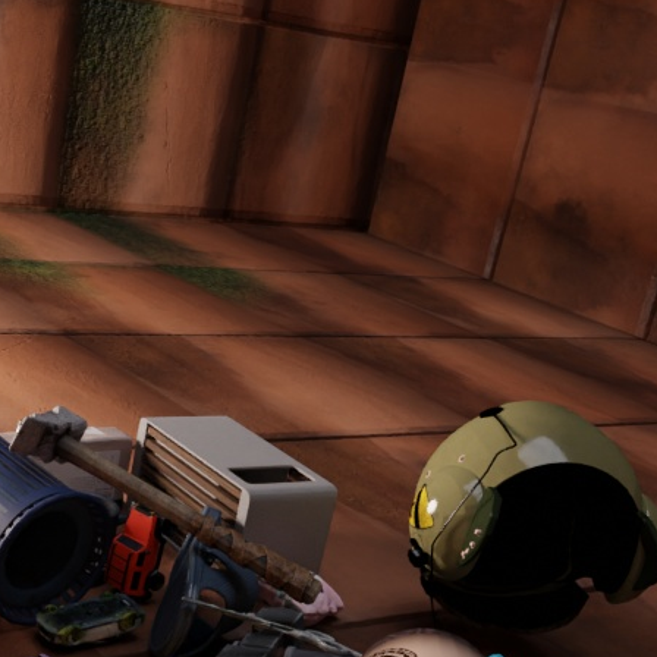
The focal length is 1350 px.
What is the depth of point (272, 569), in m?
1.213
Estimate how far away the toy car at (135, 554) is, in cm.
134.3
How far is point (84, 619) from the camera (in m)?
1.238
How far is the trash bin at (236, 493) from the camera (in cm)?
150.1
